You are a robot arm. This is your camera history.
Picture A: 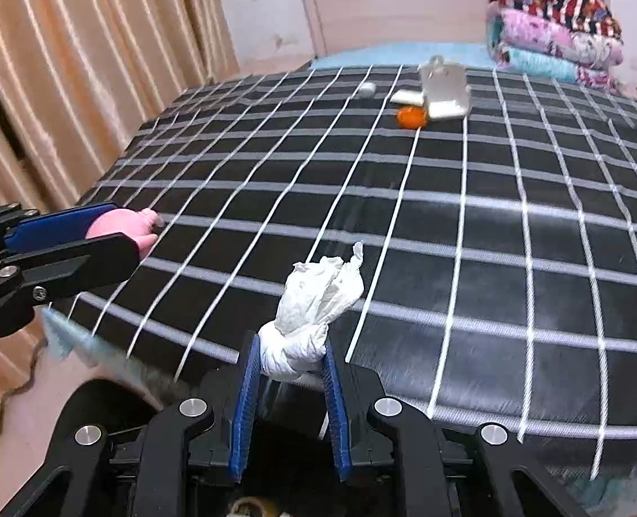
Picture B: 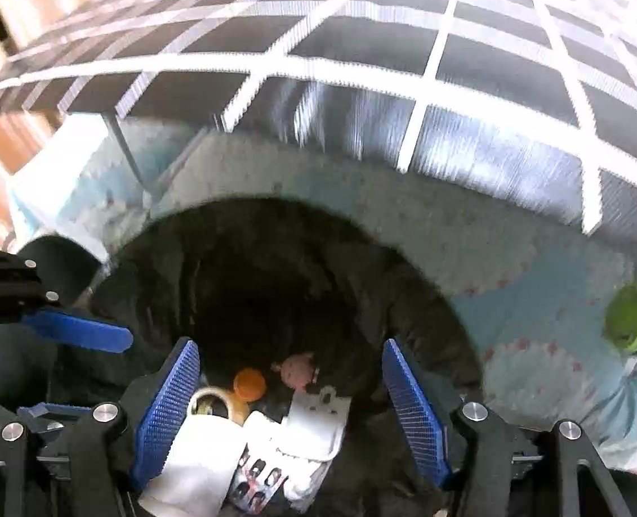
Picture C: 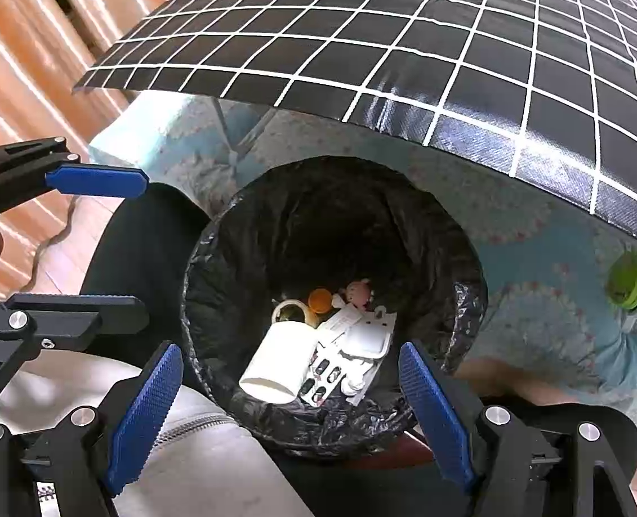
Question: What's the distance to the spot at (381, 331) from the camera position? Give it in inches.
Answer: 14.9

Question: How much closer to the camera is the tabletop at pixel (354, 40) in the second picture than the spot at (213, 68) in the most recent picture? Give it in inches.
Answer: 5.2

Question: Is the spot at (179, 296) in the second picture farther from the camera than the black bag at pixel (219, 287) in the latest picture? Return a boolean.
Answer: False

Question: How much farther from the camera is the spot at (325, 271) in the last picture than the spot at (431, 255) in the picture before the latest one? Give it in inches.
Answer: 2.9

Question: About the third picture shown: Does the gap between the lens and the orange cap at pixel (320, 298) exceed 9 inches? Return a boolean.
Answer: True

